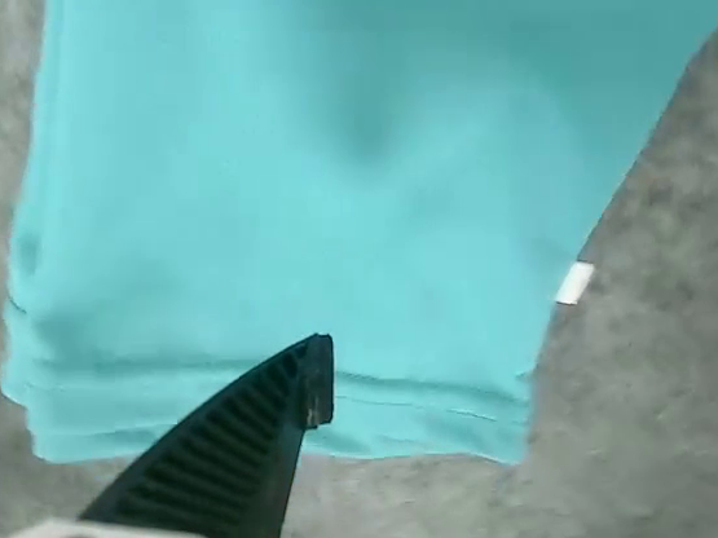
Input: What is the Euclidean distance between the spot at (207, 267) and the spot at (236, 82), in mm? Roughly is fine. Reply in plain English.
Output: It comes to 59 millimeters.
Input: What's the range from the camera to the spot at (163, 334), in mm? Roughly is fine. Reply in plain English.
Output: Roughly 200 millimeters from the viewpoint.
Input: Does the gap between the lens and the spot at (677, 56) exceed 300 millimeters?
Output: no
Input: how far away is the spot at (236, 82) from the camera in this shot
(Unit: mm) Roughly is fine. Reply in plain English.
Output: The camera is 161 millimeters from the spot at (236, 82).
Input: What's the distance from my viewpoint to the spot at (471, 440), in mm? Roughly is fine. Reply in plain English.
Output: I'd estimate 217 millimeters.
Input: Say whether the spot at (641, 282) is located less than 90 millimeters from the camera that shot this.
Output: no
